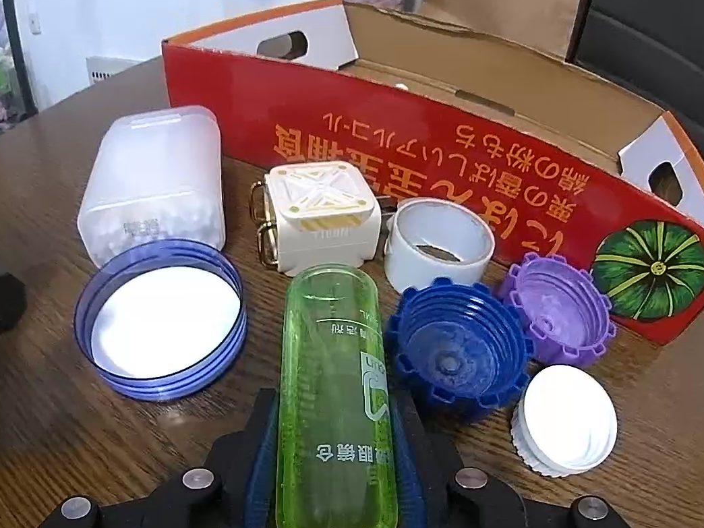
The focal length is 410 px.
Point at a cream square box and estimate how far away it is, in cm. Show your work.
Position in the image: (324, 215)
Endpoints: (258, 223), (380, 209)
Span in the image = √((380 - 258)² + (223 - 209)²) = 123 px
Physical span ≈ 4.8 cm
Distance = focal length × physical span / span in the image = 410 × 4.8 / 123 = 16.0 cm
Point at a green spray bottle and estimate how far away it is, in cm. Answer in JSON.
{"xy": [336, 408], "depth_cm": 10.1}
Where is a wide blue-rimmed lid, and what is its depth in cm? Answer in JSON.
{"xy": [161, 317], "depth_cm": 15.3}
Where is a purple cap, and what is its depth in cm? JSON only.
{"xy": [555, 317], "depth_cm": 15.0}
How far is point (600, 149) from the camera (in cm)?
30.3
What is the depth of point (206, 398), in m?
0.135
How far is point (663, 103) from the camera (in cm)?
30.9
